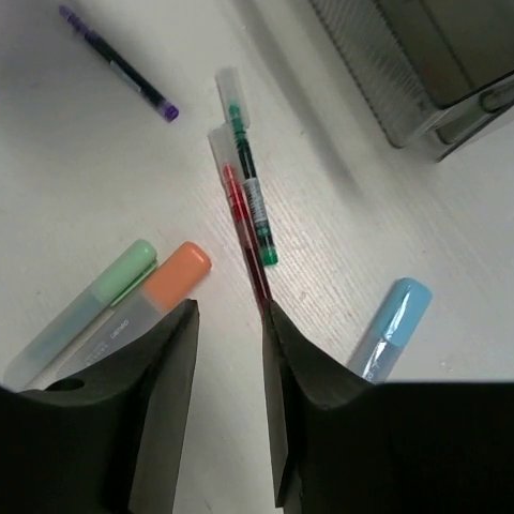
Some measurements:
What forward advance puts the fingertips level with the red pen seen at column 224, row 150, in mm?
158 mm more.
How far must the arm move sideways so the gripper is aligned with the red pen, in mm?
Close to 11 mm left.
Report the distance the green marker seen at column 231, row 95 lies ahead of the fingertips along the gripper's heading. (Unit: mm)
Looks like 192 mm.
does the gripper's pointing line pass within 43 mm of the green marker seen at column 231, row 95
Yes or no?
Yes
